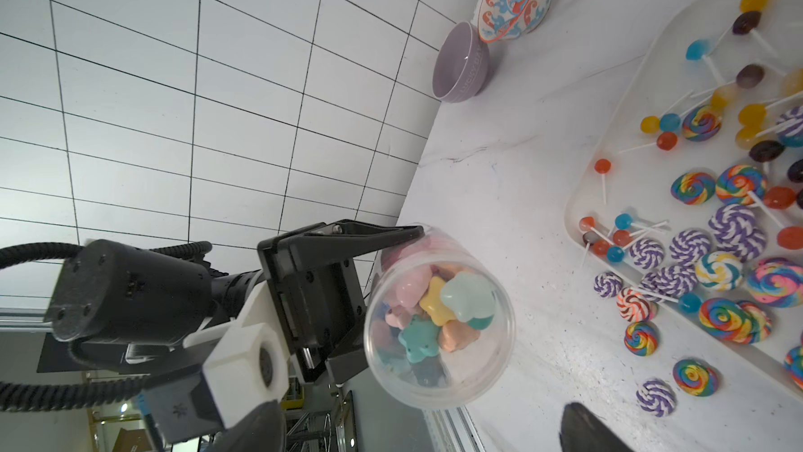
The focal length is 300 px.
The straight-line distance between the gripper tips and the white tray @ (703,20) is 36.7 cm.
